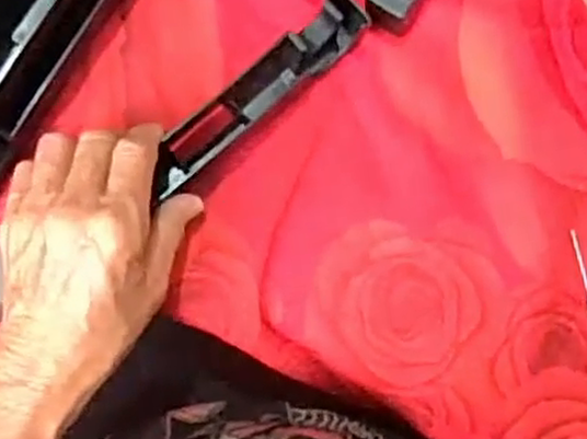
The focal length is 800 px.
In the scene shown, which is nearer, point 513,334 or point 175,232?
point 175,232

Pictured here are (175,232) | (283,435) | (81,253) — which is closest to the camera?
(81,253)

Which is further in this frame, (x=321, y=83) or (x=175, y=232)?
(x=321, y=83)

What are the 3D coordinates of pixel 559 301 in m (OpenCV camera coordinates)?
(0.147, 0.046, 0.441)

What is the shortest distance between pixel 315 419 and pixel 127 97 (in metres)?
0.211

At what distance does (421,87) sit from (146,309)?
19.5 cm

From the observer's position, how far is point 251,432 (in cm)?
41.4

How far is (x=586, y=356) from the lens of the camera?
0.443 m

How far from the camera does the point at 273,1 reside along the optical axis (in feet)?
1.404

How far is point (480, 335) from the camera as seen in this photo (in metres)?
0.433

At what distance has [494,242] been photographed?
434 mm

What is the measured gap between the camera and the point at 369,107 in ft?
1.417

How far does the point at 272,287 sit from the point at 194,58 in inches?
4.99

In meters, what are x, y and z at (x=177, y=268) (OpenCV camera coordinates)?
(-0.059, 0.025, 0.402)

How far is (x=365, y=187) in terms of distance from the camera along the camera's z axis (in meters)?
0.428

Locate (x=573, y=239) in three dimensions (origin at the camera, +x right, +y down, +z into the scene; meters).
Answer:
(0.156, 0.011, 0.447)

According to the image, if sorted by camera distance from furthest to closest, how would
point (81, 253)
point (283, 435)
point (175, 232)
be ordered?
point (283, 435) > point (175, 232) > point (81, 253)

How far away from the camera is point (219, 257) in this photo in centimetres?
40.8

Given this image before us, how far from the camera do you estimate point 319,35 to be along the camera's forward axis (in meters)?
0.415

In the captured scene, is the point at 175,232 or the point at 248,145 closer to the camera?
the point at 175,232

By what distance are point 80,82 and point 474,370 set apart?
0.850 feet

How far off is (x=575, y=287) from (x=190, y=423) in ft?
0.766

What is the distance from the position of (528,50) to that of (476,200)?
8.8cm
